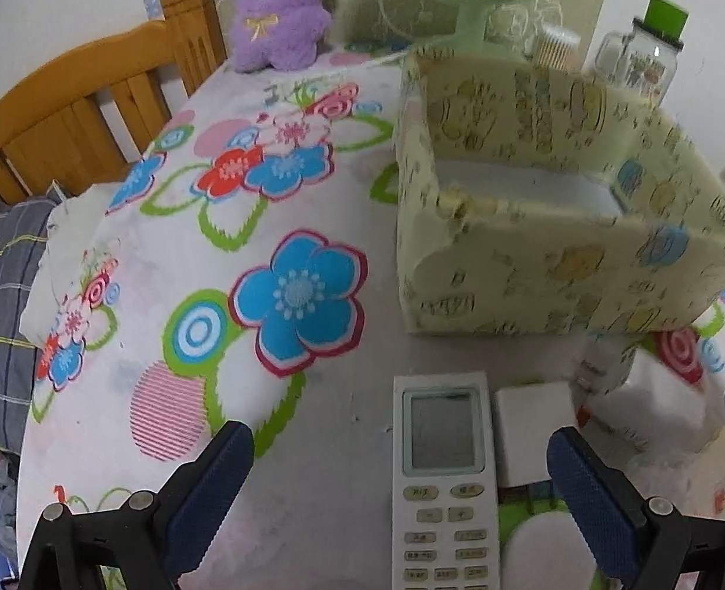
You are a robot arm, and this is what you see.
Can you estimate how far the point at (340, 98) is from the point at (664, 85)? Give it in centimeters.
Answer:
40.3
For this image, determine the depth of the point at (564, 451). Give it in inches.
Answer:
3.5
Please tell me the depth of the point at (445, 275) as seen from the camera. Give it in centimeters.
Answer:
14.1
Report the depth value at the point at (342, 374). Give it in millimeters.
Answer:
186
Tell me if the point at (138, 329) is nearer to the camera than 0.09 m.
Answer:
no
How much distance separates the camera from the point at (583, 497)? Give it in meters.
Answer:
0.073
